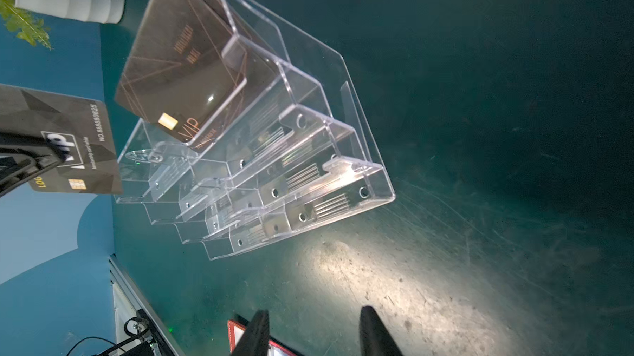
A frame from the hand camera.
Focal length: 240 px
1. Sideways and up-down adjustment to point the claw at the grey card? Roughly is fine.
Centering the claw on the grey card means moving it 0.15 m left and 0.06 m up.
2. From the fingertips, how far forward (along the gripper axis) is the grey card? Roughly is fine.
The axial distance from the jaws to the grey card is 0.09 m.
